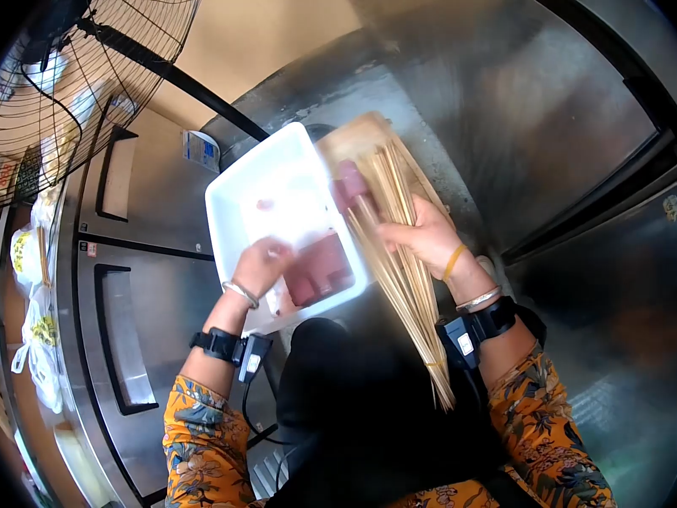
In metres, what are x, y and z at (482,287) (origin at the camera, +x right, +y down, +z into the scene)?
(0.155, 0.036, 0.248)

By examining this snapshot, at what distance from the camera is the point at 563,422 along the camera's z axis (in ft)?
0.480

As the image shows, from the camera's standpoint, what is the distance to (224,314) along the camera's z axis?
29.3 centimetres

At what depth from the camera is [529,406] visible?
0.194 meters

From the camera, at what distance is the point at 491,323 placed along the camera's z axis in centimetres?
23.6

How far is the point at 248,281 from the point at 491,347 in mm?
308

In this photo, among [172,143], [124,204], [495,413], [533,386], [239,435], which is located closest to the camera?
[533,386]

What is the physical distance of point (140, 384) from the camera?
0.377 m

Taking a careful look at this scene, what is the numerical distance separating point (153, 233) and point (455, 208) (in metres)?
0.938

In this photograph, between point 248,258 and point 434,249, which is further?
point 248,258

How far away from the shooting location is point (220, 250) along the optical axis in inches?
19.66

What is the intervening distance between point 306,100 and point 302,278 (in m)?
0.967

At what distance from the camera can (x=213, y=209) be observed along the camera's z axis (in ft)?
1.721

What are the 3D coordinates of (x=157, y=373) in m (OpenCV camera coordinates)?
(-0.400, 0.258, 0.424)

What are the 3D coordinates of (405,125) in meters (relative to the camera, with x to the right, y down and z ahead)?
(0.245, -0.484, 0.870)

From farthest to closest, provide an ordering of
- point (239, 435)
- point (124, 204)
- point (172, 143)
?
point (172, 143)
point (124, 204)
point (239, 435)

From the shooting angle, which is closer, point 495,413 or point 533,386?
point 533,386

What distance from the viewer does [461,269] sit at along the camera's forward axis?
9.83 inches

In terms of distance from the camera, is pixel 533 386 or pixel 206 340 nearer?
pixel 533 386

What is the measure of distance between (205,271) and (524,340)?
2.433ft

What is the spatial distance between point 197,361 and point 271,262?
16.7cm

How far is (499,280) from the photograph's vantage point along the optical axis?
0.695 meters

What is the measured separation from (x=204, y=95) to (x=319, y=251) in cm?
47.8
